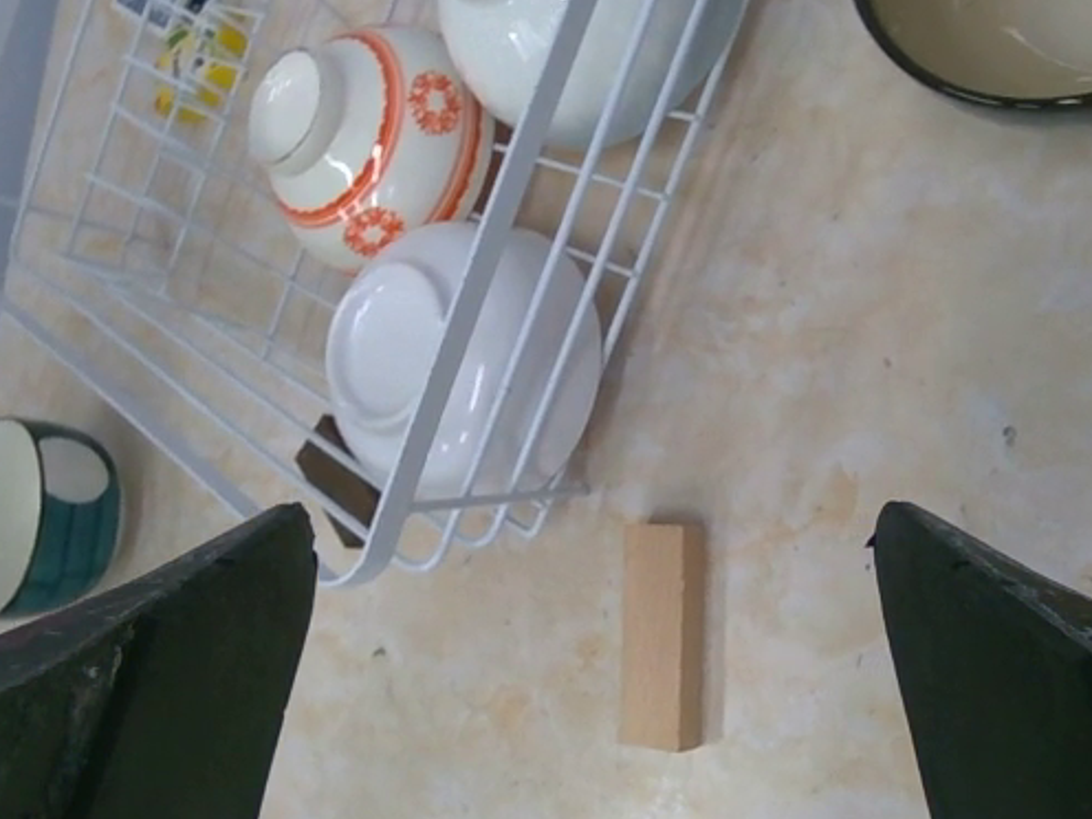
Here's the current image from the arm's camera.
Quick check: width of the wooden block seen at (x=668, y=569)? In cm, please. roughly 2.8cm
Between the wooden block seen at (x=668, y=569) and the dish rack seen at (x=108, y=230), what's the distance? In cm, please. About 48.9cm, straight-line.
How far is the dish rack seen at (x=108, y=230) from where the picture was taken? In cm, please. Roughly 62.2cm from the viewpoint.
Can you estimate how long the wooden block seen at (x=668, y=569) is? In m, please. Roughly 0.075m.
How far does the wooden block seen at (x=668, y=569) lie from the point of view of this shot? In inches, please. It's roughly 12.8in from the lens.
